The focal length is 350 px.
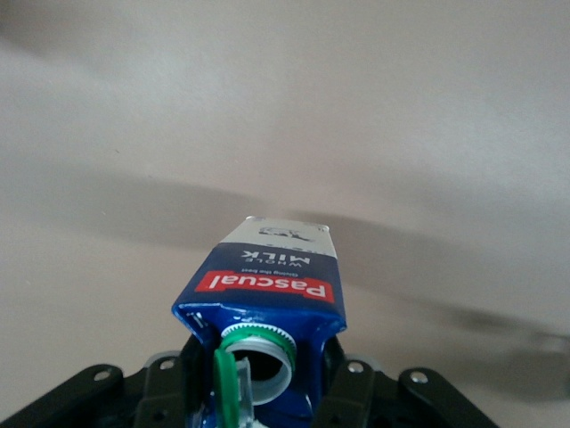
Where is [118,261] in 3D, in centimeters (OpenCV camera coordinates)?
(-22.3, 5.8, 45.3)

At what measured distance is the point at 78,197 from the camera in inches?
17.07

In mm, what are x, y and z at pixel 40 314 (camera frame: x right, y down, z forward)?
(-343, 134, 474)

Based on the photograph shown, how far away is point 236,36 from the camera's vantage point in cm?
38.5

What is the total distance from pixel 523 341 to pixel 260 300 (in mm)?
489

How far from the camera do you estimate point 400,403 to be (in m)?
0.104

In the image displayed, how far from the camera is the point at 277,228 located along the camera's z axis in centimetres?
22.7

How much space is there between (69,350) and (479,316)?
57.1 centimetres

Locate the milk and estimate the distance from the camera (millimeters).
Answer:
[267, 299], 134 millimeters

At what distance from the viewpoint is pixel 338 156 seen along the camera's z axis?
1.356 feet

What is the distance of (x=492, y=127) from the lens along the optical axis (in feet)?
1.314

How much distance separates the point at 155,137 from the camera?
413 millimetres

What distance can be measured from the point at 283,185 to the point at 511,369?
16.06 inches

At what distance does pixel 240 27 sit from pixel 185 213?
8.91 inches

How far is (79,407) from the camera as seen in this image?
0.307 feet

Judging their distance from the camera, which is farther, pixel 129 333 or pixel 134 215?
pixel 129 333

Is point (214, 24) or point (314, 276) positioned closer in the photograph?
point (314, 276)

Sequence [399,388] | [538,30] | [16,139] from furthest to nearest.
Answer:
[16,139]
[538,30]
[399,388]
